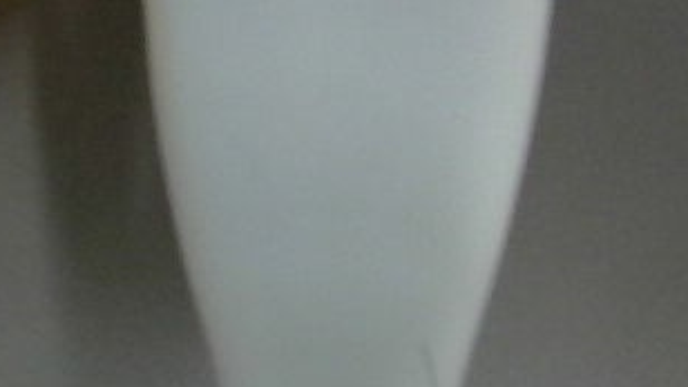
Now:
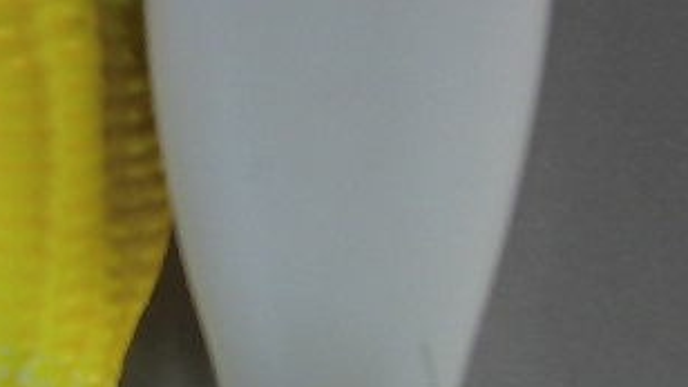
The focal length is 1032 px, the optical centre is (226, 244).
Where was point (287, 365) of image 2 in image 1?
moved
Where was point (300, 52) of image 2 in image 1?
moved
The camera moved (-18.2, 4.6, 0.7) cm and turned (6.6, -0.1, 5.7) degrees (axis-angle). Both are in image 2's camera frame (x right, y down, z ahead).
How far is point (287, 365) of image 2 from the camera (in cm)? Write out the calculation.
In image 1: it moved, so can't triangulate
Depth ≈ 11.0 cm
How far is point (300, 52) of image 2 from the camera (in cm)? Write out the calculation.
In image 1: it moved, so can't triangulate
Depth ≈ 10.0 cm
